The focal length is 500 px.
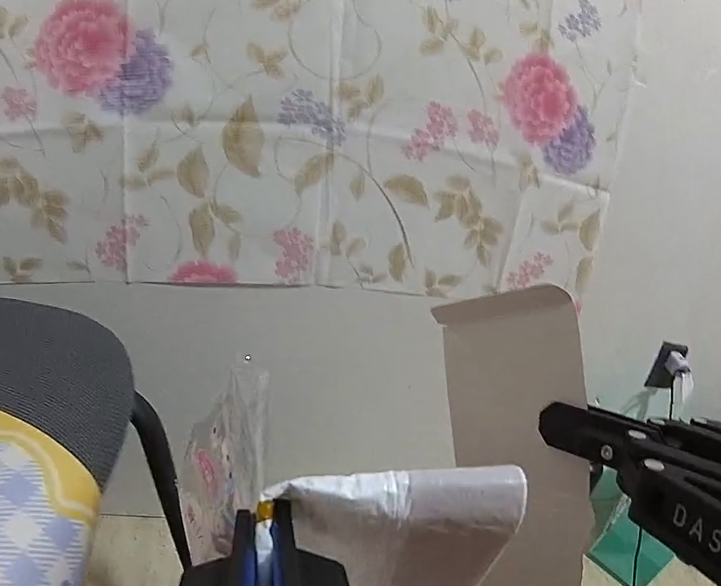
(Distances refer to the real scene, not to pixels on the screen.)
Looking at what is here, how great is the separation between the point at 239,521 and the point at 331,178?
47.5cm

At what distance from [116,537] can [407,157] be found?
2.253 ft

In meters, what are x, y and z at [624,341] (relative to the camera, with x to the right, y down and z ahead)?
(0.444, 0.054, 0.743)

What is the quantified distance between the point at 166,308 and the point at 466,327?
428mm

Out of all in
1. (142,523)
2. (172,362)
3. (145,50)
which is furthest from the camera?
(142,523)

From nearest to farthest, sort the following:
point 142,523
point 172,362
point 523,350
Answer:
point 523,350, point 172,362, point 142,523

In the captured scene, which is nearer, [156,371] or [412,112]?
[412,112]

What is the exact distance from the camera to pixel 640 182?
2.049 feet

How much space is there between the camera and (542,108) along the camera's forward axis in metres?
0.556

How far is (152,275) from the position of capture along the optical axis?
0.536 meters

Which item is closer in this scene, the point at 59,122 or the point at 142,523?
the point at 59,122

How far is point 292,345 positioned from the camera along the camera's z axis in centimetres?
61.5

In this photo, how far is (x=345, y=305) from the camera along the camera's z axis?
60.8 centimetres

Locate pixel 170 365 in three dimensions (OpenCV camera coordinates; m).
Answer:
(-0.238, 0.087, 0.588)

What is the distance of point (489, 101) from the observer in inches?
21.27

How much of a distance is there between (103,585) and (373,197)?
25.33 inches

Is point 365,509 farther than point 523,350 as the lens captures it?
No

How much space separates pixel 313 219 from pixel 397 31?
237mm

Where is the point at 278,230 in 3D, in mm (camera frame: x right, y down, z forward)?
(-89, -71, 551)

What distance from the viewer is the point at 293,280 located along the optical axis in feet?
1.902

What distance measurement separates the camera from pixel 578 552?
0.600 ft

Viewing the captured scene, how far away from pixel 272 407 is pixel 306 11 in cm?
49.5

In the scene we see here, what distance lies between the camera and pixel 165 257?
0.532 m
